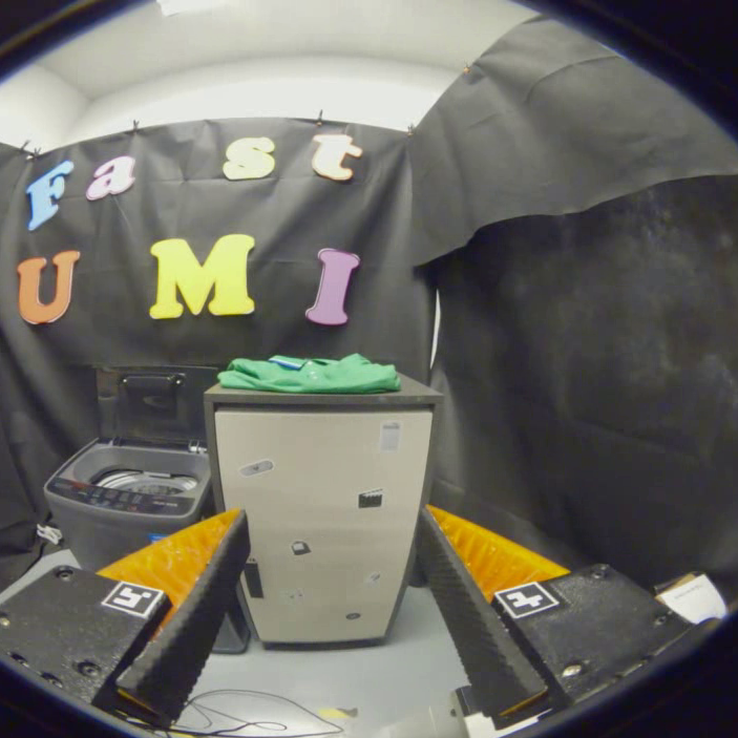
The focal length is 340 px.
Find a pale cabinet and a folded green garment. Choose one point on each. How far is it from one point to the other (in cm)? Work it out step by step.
Pale cabinet: pixel (321, 514), depth: about 56.5 cm
Folded green garment: pixel (310, 374), depth: about 60.9 cm
Difference in the image plane: about 29.0 cm
Depth difference = 60.9 - 56.5 = 4.4 cm
Straight-line distance = sqrt(difference in the image plane^2 + depth difference^2) = sqrt(29.0^2 + 4.4^2) = 29.3 cm
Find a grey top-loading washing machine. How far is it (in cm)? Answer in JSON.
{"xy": [127, 501], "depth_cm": 51.1}
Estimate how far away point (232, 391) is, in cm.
53.3
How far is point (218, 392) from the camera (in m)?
0.520
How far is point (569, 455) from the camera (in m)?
0.587
